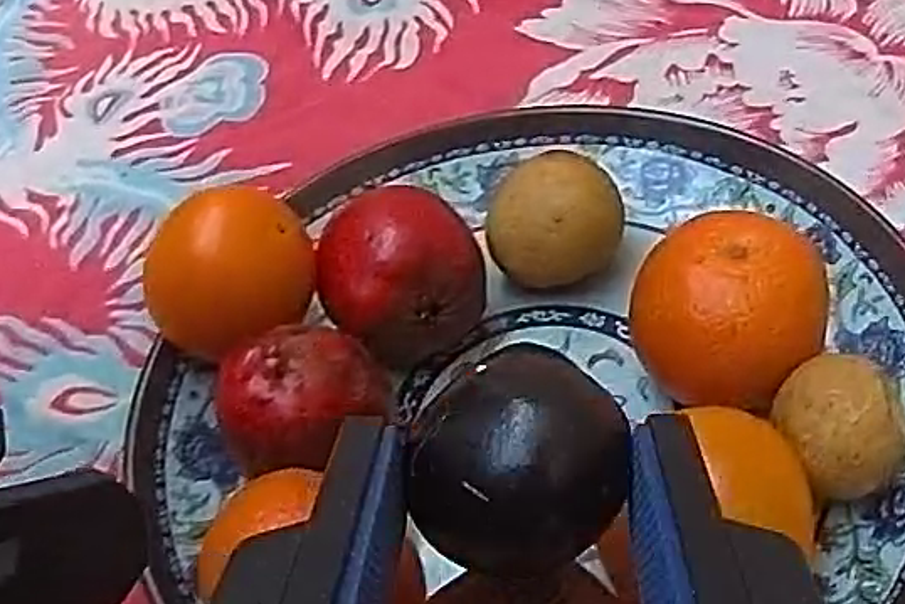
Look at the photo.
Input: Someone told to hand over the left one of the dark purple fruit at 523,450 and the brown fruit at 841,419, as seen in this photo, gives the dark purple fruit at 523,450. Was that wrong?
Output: no
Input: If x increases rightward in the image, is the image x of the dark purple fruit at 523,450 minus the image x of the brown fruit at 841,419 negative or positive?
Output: negative
